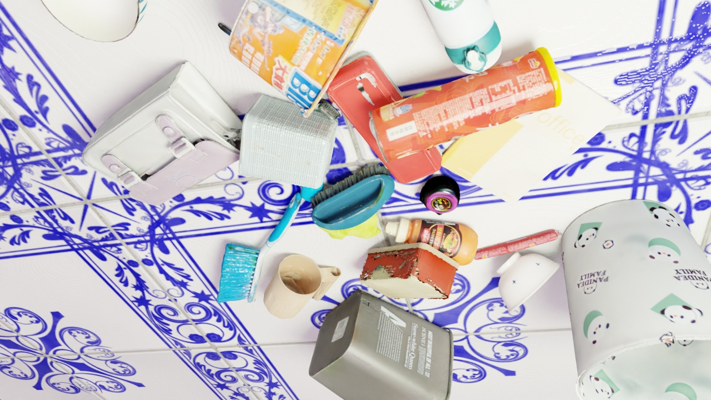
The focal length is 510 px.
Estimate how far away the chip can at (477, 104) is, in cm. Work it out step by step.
Edge pixels: (376, 141), (558, 72)
Actual size across the view ≈ 23.2 cm
Apparent size = √((558 - 376)² + (141 - 72)²) = 195 px
Distance = focal length × actual size / apparent size = 510 × 23.2 / 195 = 60.7 cm
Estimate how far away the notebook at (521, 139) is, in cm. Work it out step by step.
Edge pixels: (471, 182), (590, 88)
Actual size across the view ≈ 20.8 cm
Apparent size = √((590 - 471)² + (182 - 88)²) = 152 px
Distance = focal length × actual size / apparent size = 510 × 20.8 / 152 = 69.8 cm
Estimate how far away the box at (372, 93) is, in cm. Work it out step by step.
Edge pixels: (342, 66), (431, 174)
Actual size across the view ≈ 19.1 cm
Apparent size = √((431 - 342)² + (174 - 66)²) = 140 px
Distance = focal length × actual size / apparent size = 510 × 19.1 / 140 = 69.6 cm
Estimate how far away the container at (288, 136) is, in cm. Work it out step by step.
Edge pixels: (241, 133), (333, 150)
Actual size across the view ≈ 12.6 cm
Apparent size = √((333 - 241)² + (150 - 133)²) = 94 px
Distance = focal length × actual size / apparent size = 510 × 12.6 / 94 = 68.4 cm
